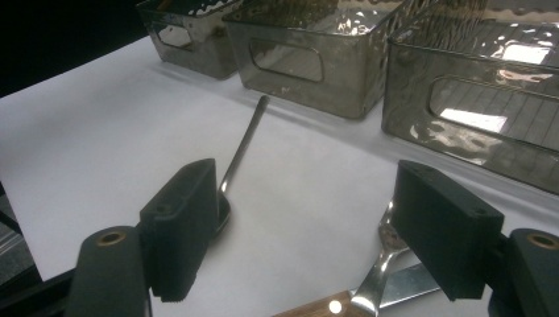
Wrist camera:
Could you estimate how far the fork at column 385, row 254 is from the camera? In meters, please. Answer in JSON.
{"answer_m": 0.161}
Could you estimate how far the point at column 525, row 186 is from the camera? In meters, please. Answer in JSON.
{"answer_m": 0.181}
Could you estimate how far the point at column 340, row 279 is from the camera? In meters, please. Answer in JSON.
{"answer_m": 0.160}
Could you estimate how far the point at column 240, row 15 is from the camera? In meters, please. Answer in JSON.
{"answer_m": 0.313}
